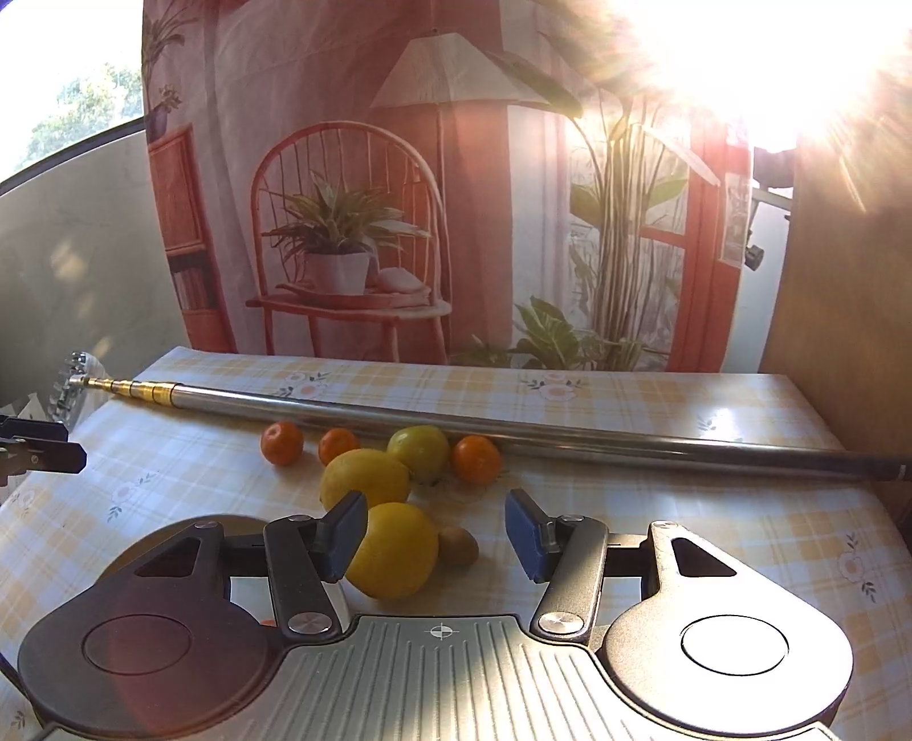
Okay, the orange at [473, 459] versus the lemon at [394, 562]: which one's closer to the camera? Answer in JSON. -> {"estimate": "lemon"}
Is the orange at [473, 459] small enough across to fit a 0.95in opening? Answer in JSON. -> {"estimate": false}
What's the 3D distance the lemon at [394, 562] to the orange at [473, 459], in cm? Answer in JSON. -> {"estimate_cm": 11.1}
